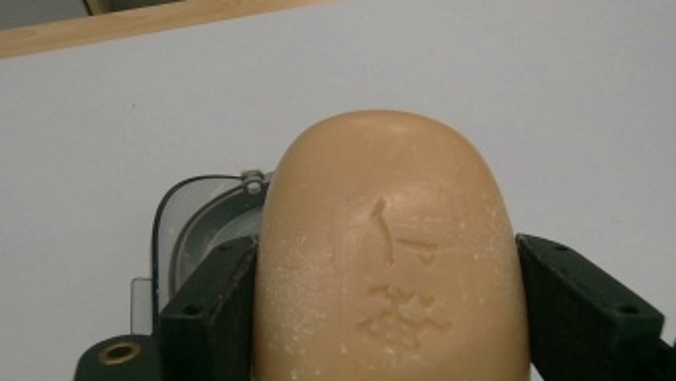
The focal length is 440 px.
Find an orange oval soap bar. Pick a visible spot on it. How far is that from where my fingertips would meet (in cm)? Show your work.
Where the fingertips would meet: pixel (378, 269), depth: about 11.4 cm
Orange oval soap bar: pixel (392, 359), depth: about 7.2 cm
Ahead = object depth - fingertip depth = 7.2 - 11.4 = -4.2 cm
Right of the fingertips: about -0.1 cm
Down from the fingertips: about 1.2 cm
Straight-line distance = sqrt(ahead^2 + right^2 + down^2) = sqrt((-4.2)^2 + (-0.1)^2 + 1.2^2) = 4.4 cm
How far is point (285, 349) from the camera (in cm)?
7.7
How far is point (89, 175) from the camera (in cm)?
24.5
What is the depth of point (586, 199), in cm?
24.5
